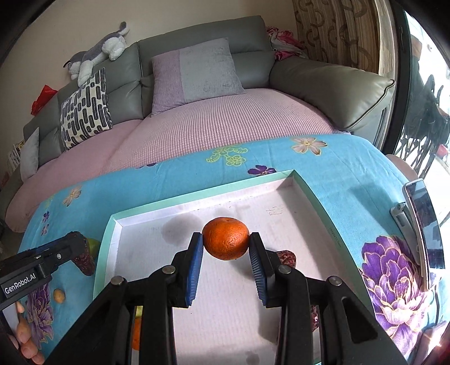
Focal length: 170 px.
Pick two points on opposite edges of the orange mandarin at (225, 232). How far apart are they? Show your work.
Actual span ≈ 3.2 cm
Edges: (225, 217), (225, 260)
Span in pixels = 260 − 217 = 43 px
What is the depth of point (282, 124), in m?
0.409
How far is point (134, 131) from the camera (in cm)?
58.4
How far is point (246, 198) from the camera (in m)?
0.250
